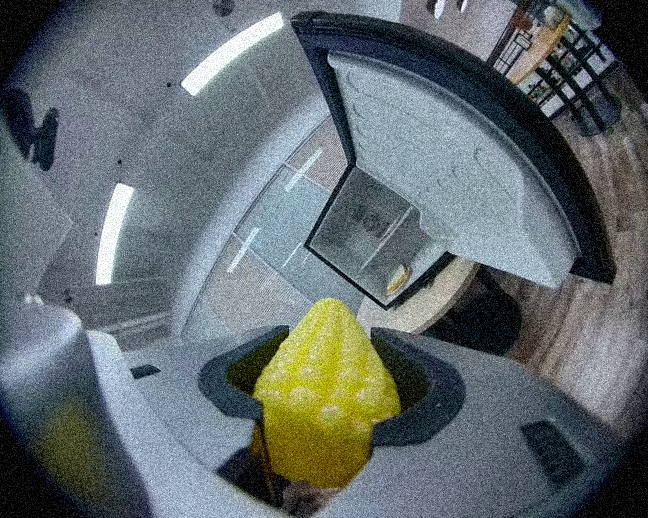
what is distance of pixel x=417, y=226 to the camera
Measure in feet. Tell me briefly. 2.0 ft from the camera.
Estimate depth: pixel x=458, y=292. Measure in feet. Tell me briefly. It's about 1.1 ft away.
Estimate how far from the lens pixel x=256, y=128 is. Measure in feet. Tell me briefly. Somewhere near 6.0 ft.
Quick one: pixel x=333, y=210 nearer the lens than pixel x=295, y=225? Yes
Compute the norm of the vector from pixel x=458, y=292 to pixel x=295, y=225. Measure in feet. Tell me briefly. Close to 5.3 ft.
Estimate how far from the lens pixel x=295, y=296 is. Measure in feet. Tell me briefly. Around 5.7 ft.
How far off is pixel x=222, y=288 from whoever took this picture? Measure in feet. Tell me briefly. The camera is 6.3 ft from pixel x=222, y=288.
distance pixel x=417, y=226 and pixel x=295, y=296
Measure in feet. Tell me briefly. ~4.7 ft
